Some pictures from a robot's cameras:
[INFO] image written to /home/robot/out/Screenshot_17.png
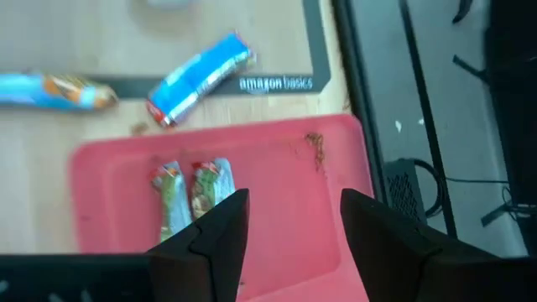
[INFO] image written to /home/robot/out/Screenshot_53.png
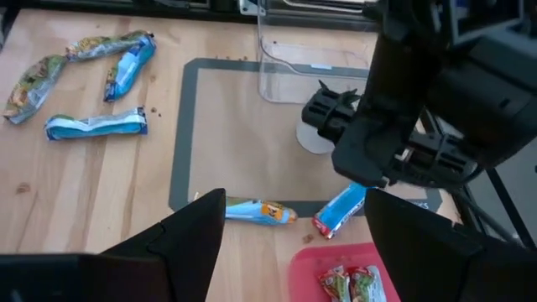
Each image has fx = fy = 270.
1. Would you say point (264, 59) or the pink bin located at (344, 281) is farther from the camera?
point (264, 59)
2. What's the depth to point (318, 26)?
0.584 metres
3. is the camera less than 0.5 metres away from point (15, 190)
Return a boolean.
true
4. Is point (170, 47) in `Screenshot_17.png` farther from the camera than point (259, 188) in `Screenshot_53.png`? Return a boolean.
false
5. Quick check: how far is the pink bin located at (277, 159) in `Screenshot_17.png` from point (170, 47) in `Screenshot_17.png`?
0.168 metres
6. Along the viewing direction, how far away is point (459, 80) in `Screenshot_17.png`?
1.653 metres
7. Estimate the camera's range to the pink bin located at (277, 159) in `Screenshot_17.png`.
0.311 metres
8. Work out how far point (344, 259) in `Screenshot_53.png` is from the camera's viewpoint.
0.368 metres
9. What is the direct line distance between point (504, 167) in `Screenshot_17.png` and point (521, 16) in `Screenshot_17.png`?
0.891 metres
